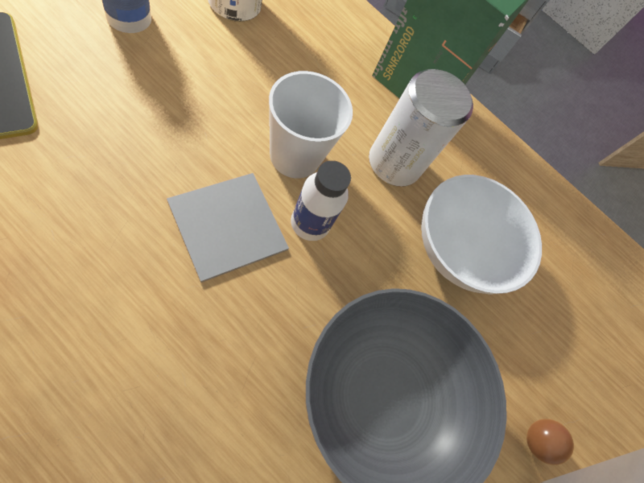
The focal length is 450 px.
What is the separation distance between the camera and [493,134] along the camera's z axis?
0.59 meters

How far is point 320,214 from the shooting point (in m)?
0.41

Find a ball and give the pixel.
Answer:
(550, 442)

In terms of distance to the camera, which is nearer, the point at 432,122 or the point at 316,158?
the point at 432,122

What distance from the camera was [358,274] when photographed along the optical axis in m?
0.47

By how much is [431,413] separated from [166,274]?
0.28 metres

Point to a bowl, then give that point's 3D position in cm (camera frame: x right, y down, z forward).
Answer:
(405, 393), at (7.9, 14.3, 42.6)

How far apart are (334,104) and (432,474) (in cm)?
35.3

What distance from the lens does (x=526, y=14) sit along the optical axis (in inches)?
61.12

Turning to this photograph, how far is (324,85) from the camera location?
447 mm

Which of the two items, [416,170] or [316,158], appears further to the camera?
[416,170]

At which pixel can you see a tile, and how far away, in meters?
(227, 226), 0.446 meters

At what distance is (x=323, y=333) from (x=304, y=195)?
0.409 feet

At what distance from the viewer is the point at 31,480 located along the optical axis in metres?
0.34

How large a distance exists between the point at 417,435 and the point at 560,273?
0.26m

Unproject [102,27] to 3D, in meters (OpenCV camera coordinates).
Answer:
(-0.247, -0.241, 0.508)

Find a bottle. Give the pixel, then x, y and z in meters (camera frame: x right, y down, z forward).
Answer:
[321, 200], at (0.000, -0.036, 0.399)

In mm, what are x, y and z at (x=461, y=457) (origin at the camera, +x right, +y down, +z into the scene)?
(120, 186, 387)

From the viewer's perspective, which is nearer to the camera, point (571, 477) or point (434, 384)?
point (571, 477)

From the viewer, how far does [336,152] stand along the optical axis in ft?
1.70

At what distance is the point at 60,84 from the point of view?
0.47m
